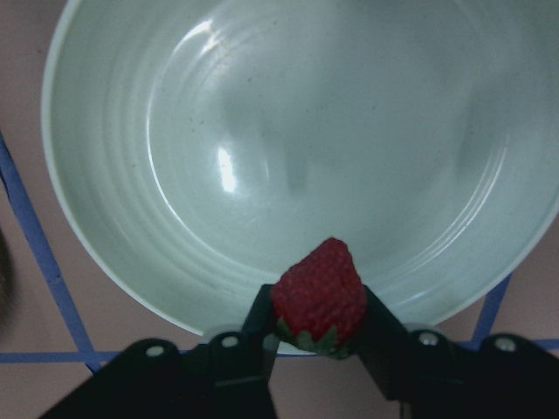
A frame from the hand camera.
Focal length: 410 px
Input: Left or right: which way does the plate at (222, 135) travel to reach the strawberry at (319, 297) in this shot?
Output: right
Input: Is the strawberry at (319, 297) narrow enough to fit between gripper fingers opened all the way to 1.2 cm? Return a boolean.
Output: false
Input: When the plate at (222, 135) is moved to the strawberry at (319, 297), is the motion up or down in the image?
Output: down
